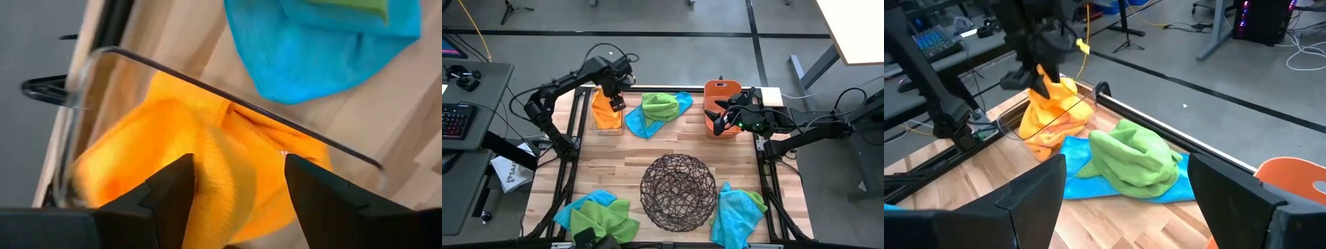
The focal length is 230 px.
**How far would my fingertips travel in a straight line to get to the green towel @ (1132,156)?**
approx. 32.2cm

